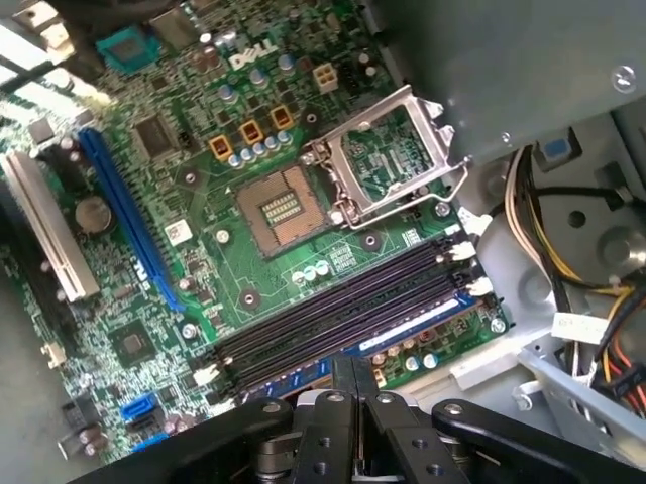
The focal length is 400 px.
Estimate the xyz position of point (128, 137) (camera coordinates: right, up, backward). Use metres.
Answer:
(-0.109, 0.061, -0.223)

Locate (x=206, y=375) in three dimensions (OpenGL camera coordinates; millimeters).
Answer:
(-61, -68, -208)

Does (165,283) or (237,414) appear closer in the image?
(237,414)

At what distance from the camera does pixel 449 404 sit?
11.2 cm

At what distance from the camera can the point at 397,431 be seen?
3.77 inches

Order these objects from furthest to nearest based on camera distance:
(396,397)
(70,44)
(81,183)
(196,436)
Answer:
(81,183) → (70,44) → (396,397) → (196,436)

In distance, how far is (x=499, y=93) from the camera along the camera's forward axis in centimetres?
14.4

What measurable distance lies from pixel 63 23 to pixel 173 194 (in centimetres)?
9.6

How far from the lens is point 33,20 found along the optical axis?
0.618 feet

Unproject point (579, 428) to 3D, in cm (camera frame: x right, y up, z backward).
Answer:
(12.9, -9.2, -19.9)

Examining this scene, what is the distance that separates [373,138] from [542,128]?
103mm

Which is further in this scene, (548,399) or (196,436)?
(548,399)

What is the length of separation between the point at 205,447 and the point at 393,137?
17.9cm

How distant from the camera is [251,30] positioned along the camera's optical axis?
8.63 inches

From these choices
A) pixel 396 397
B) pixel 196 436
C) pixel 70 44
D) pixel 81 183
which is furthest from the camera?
pixel 81 183

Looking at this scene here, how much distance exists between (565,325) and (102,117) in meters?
0.272

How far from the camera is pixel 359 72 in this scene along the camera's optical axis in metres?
0.218

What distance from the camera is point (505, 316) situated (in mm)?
223

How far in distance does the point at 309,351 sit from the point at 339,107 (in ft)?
0.445

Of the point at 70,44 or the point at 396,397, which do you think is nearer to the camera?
the point at 396,397

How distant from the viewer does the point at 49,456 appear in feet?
0.670

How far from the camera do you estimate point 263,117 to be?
0.220m

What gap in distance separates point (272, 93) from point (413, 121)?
0.080 m
